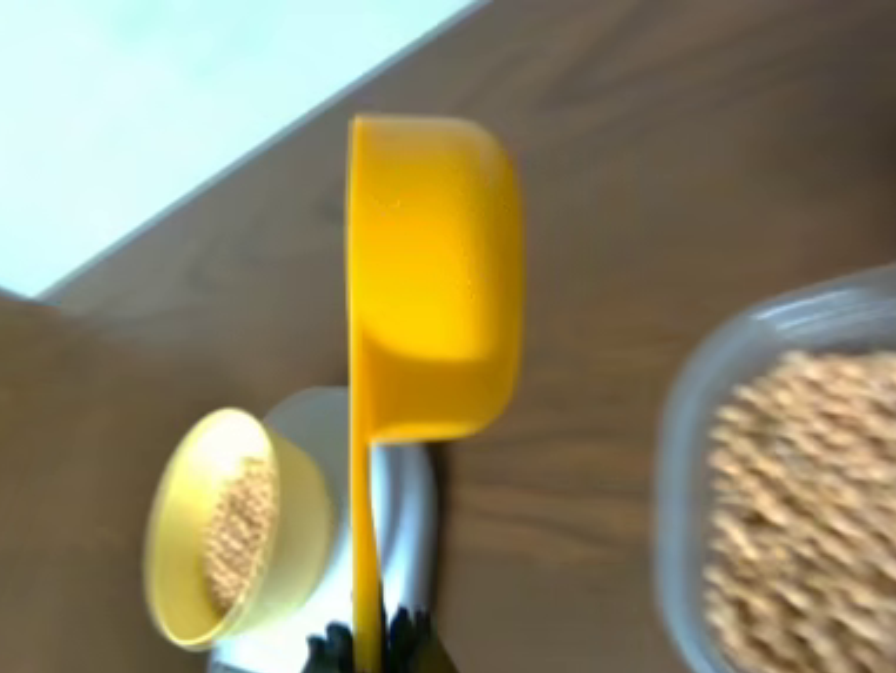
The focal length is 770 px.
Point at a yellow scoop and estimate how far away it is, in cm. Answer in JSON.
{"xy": [433, 189], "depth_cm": 12.2}
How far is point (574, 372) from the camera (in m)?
0.34
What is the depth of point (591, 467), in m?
0.32
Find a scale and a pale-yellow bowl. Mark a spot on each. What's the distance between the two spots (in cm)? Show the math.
Scale: pixel (259, 657), depth ≈ 42.0 cm
Pale-yellow bowl: pixel (229, 438), depth ≈ 41.3 cm
Offset in the image plane ≈ 12.2 cm
Depth offset = 42.0 - 41.3 = 0.7 cm
Distance = √(offset in the image plane² + depth offset²) = √(12.2² + 0.7²) = 12.2 cm
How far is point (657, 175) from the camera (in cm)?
33.9
